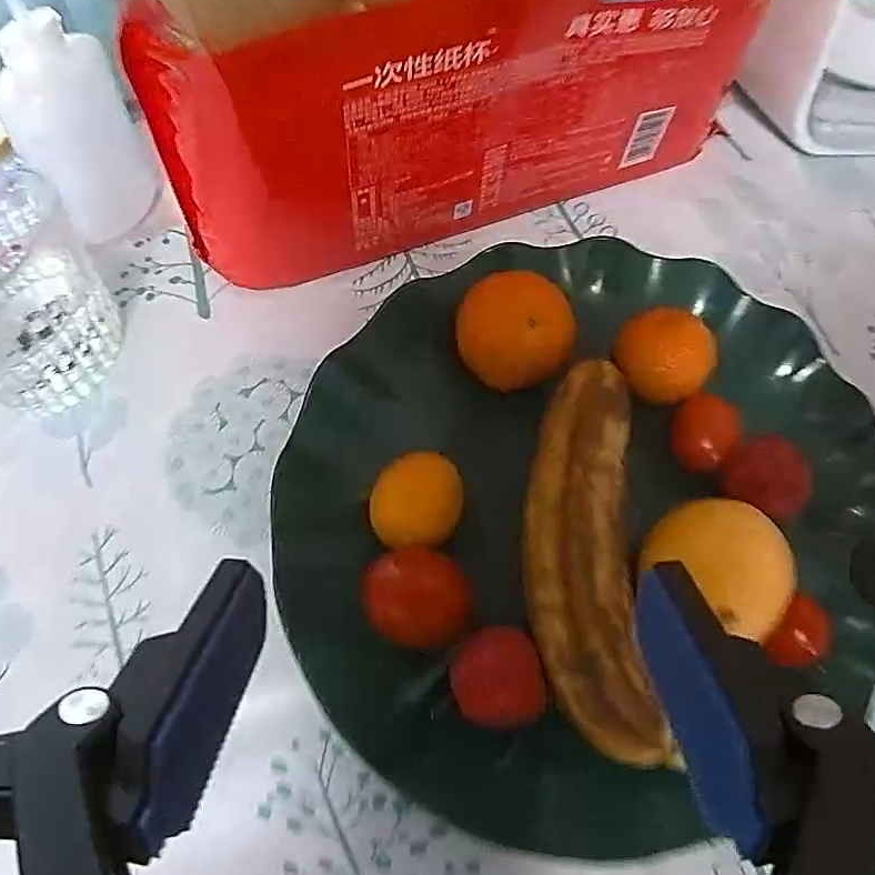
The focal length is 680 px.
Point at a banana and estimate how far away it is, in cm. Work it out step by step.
Position in the image: (579, 586)
Opposite edges: (525, 575), (626, 562)
Apparent span = √((626 − 525)² + (575 − 562)²) = 102 px
True span ≈ 3.2 cm
Depth = focal length × true span ÷ apparent span = 680 × 3.2 ÷ 102 = 21.3 cm
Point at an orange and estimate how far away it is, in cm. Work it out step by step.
Position in the image: (516, 321)
Opposite edges: (457, 342), (573, 315)
Apparent span = √((573 − 457)² + (342 − 315)²) = 119 px
True span ≈ 4.6 cm
Depth = focal length × true span ÷ apparent span = 680 × 4.6 ÷ 119 = 26.3 cm
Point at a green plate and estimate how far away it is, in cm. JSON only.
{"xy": [393, 391], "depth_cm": 26.3}
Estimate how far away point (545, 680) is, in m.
0.20
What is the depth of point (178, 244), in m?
0.33
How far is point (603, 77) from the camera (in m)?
0.26
